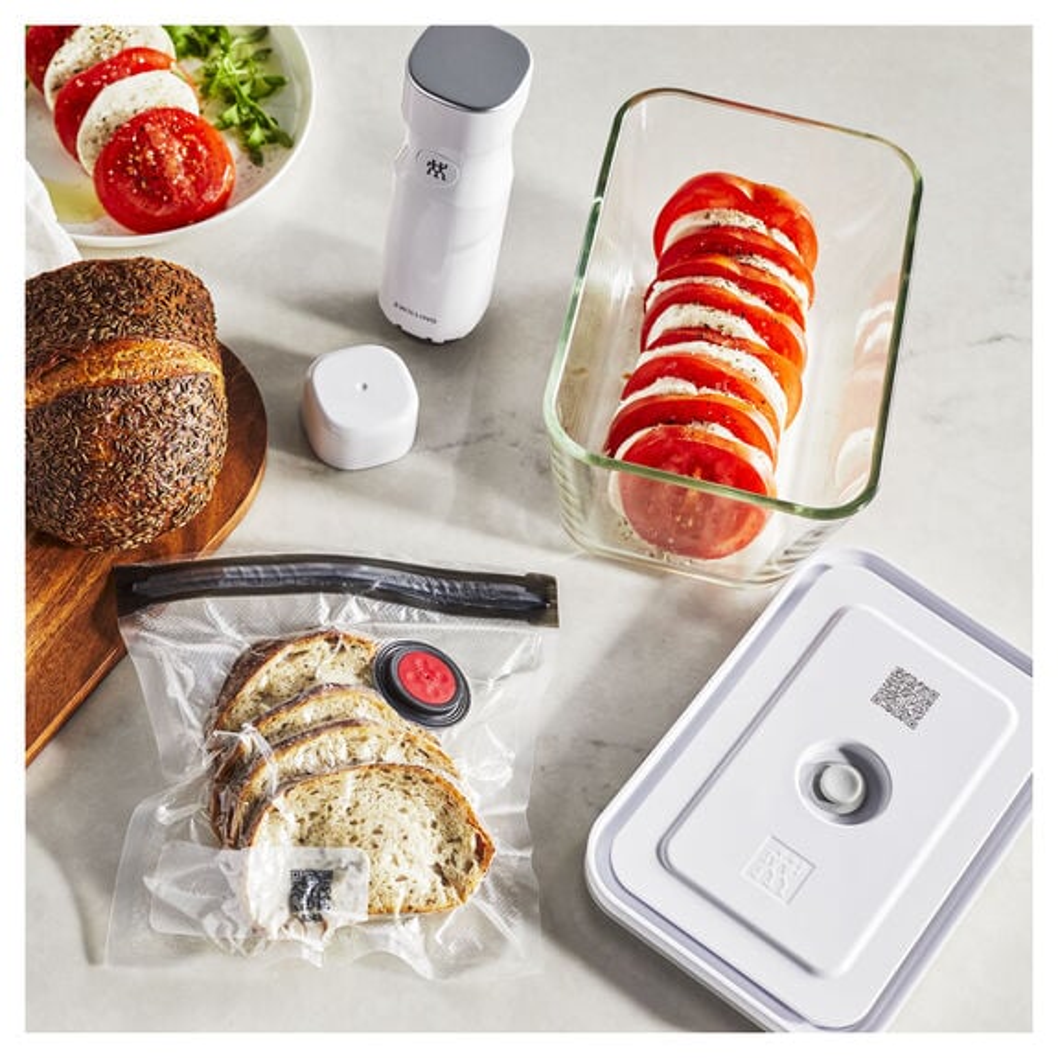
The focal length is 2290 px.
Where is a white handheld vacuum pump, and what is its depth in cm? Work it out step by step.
Location: (453, 177)
Opposite edges: (427, 335), (475, 26)
Size in the image = √((475 - 427)² + (335 - 26)²) = 313 px
True size ≈ 13.9 cm
Distance from the camera = focal length · true size / size in the image = 2290 · 13.9 / 313 = 101.7 cm
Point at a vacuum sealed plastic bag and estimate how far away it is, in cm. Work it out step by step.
Location: (335, 762)
Opposite edges: (133, 814), (534, 729)
Size in the image = √((534 - 133)² + (814 - 729)²) = 410 px
True size ≈ 17.1 cm
Distance from the camera = focal length · true size / size in the image = 2290 · 17.1 / 410 = 95.5 cm
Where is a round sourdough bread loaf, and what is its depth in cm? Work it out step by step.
Location: (122, 402)
Opposite edges: (115, 545), (126, 258)
Size in the image = √((126 - 115)² + (545 - 258)²) = 287 px
True size ≈ 12.2 cm
Distance from the camera = focal length · true size / size in the image = 2290 · 12.2 / 287 = 97.3 cm
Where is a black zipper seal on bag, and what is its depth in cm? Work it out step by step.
Location: (341, 580)
Opposite edges: (113, 573), (554, 595)
Size in the image = √((554 - 113)² + (595 - 573)²) = 442 px
True size ≈ 19.5 cm
Distance from the camera = focal length · true size / size in the image = 2290 · 19.5 / 442 = 101.0 cm
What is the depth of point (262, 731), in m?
0.944
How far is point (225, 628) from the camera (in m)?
0.988
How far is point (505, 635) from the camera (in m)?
1.015
